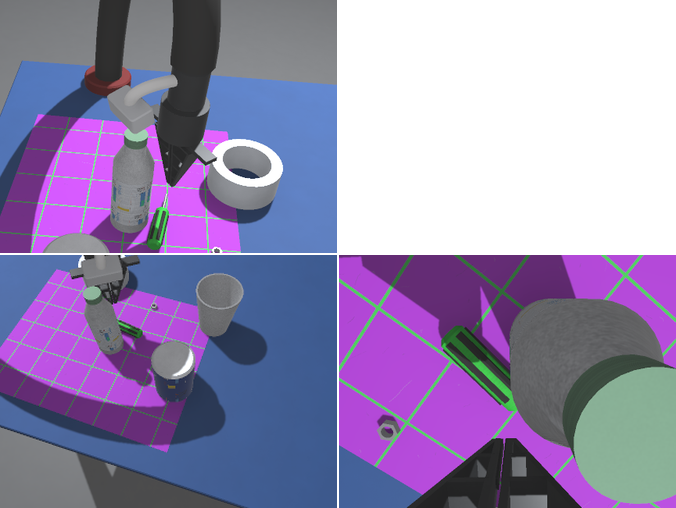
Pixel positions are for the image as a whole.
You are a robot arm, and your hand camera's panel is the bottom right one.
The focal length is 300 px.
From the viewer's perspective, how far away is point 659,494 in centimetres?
6.2

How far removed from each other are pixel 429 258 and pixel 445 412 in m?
0.106

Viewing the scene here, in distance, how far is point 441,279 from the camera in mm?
198

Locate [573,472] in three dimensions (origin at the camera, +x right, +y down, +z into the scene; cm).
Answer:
(5.3, 7.3, 23.6)

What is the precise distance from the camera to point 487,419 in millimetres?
224

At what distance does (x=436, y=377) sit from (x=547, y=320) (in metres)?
0.138

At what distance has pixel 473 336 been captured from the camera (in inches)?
7.72

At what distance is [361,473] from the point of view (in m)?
0.237

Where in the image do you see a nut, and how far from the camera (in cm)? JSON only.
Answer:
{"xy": [386, 435], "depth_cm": 22.4}

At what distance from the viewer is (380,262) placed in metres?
0.195

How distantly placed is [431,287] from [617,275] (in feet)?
0.408

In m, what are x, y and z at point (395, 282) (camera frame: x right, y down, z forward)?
(-0.073, -0.065, 0.198)

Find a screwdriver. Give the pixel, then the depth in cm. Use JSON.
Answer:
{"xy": [479, 364], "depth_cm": 19.2}

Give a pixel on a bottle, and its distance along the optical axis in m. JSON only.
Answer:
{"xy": [616, 403], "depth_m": 0.056}

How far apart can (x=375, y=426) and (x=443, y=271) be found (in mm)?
124

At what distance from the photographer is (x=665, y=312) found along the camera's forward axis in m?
0.203

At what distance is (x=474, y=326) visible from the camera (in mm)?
206
